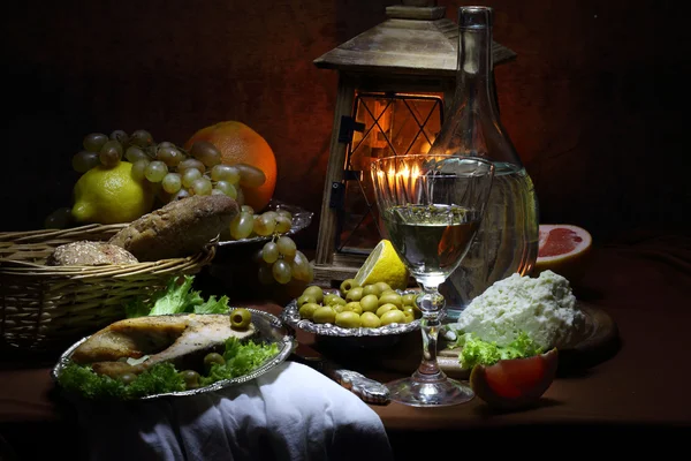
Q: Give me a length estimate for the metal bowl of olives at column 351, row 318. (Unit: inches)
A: 4.2
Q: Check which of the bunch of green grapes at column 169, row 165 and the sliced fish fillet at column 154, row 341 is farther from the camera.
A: bunch of green grapes
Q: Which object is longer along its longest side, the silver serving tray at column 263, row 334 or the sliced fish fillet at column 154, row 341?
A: silver serving tray
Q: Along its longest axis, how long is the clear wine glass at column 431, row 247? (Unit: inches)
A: 7.3
